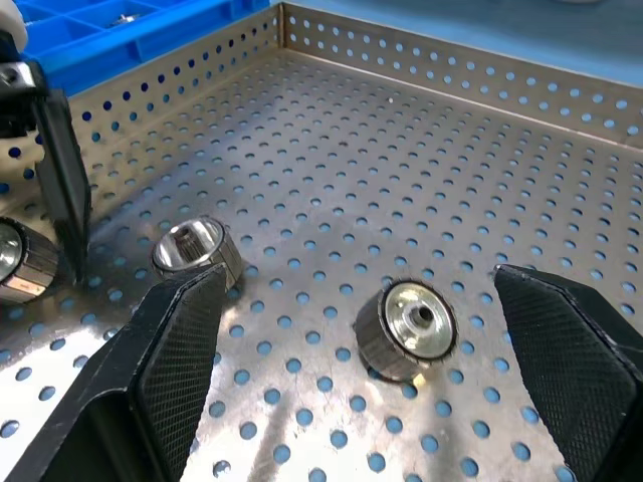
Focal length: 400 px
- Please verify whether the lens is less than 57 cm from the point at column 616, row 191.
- Yes.
